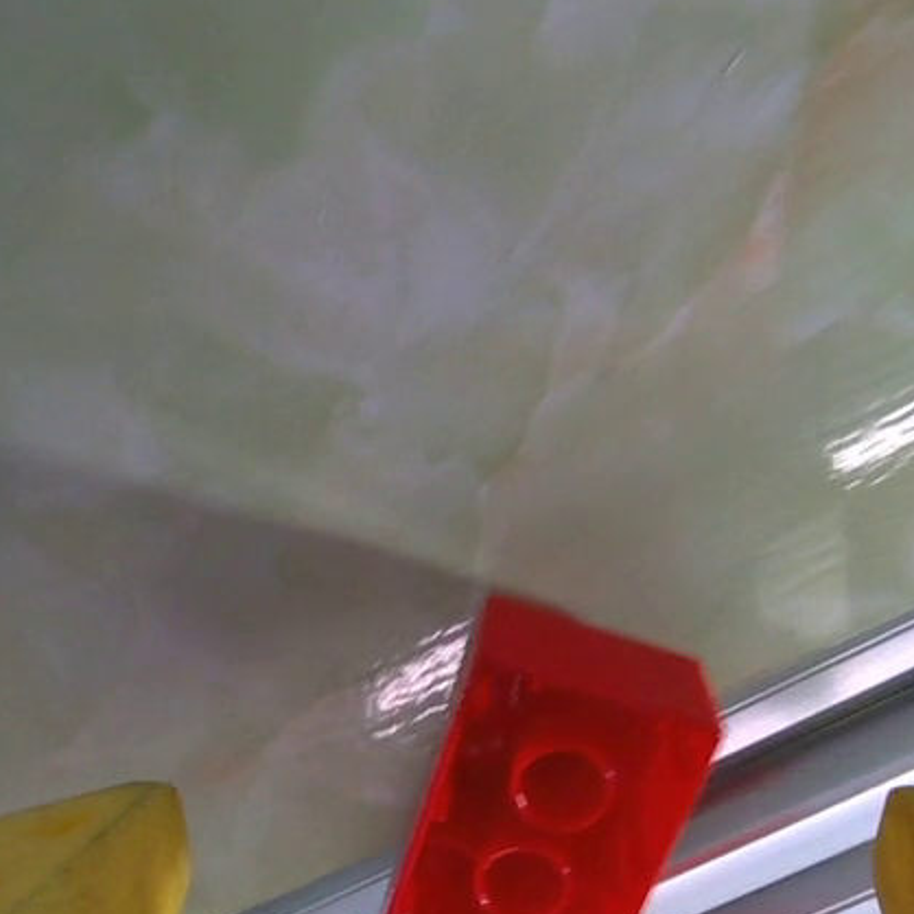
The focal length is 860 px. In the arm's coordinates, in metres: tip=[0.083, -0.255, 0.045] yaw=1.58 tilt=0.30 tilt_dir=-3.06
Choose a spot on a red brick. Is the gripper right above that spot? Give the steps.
Red brick: pixel (560, 781)
Going straight down, the gripper lands at: (530, 723)
Error right in the image ≈ 0.004 m
Error up in the image ≈ -0.008 m
Image right, in the arm's axes = (cos(yaw), sin(yaw)) = (cos(1.58), sin(1.58)) = (-0.009, 1.000)
Image up, in the arm's axes = (-sin(yaw), cos(yaw)) = (-1.000, -0.009)
Move = error right × image right + error up × image up = 0.004 × (-0.009, 1.000) + (-0.008) × (-1.000, -0.009) = (0.008, 0.004) m
New position = tip + move = (0.083, -0.255) + (0.008, 0.004) = (0.091, -0.251) m
Distance to move = √(0.008² + 0.004²) = 0.009 m
Lined up (within 0.02 m)? 0.009 < 0.02, so yes
